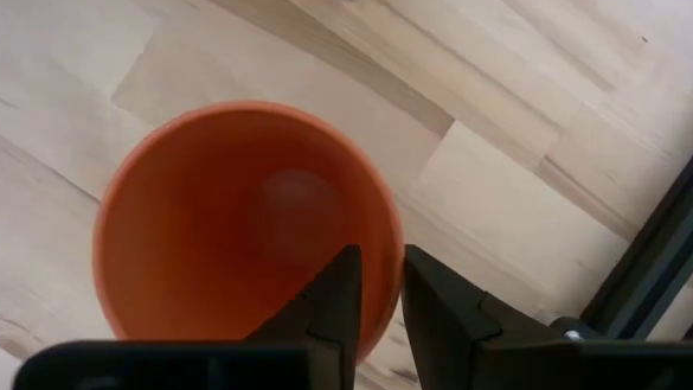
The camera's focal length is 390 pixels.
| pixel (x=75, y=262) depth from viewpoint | 20 centimetres |
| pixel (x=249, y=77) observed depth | 20 centimetres |
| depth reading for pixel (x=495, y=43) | 20 centimetres |
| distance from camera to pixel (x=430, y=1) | 20 centimetres |
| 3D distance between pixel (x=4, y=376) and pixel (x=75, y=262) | 7 centimetres |
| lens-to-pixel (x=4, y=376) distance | 20 centimetres |
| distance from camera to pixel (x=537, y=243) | 20 centimetres |
